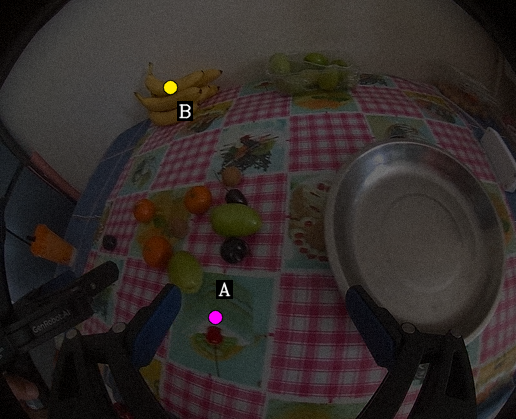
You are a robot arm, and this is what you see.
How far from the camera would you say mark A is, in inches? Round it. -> About 7 in.
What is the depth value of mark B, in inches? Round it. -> About 14 in.
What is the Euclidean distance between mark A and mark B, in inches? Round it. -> About 19 in.
